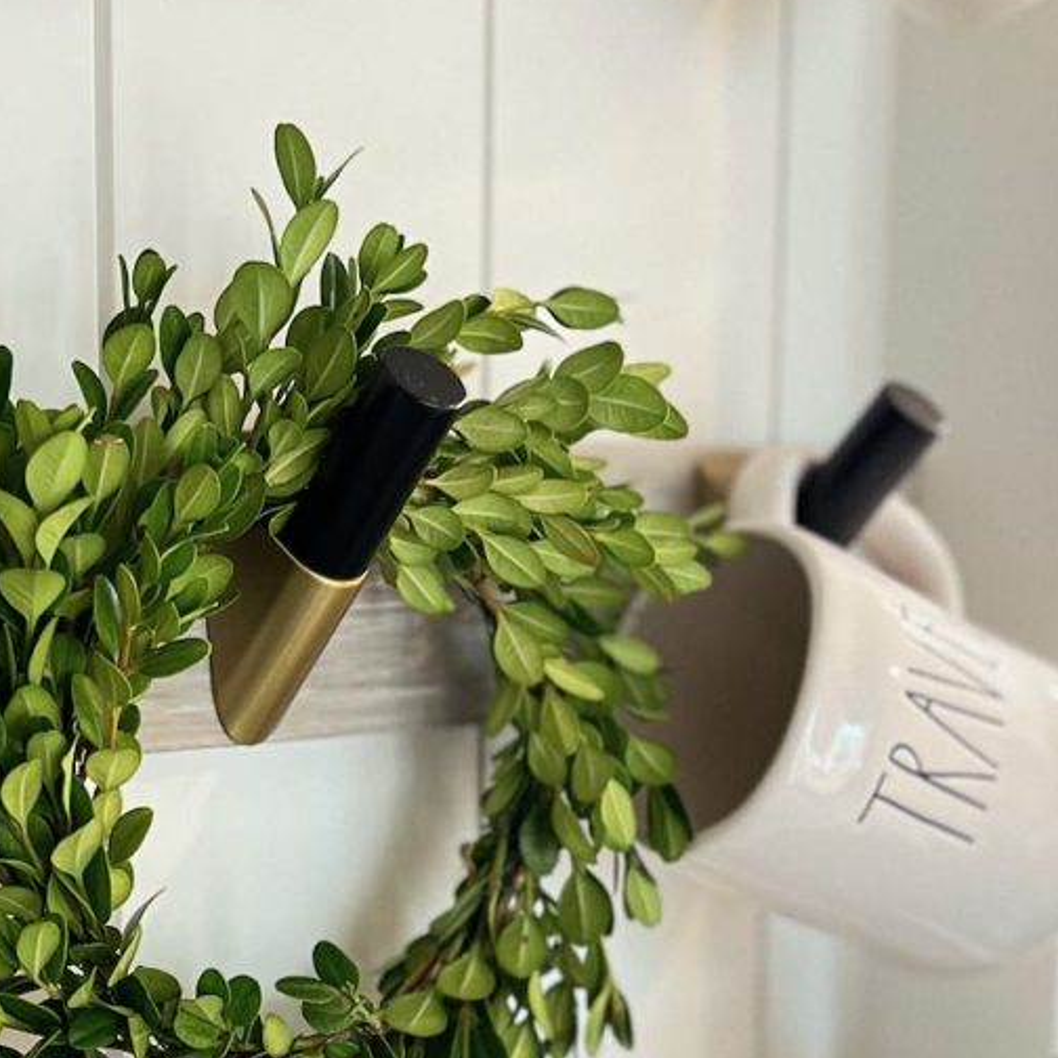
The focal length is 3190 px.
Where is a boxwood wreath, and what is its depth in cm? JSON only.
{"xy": [131, 616], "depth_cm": 66.4}
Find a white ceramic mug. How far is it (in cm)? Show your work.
Location: (876, 739)
Opposite edges: (718, 567), (1052, 928)
Span in the image = √((1052 - 718)² + (928 - 567)²) = 492 px
True span ≈ 12.6 cm
Depth = focal length · true span / span in the image = 3190 · 12.6 / 492 = 81.7 cm
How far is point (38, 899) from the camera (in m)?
0.670
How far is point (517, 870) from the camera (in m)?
0.784
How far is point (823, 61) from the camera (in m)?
0.917
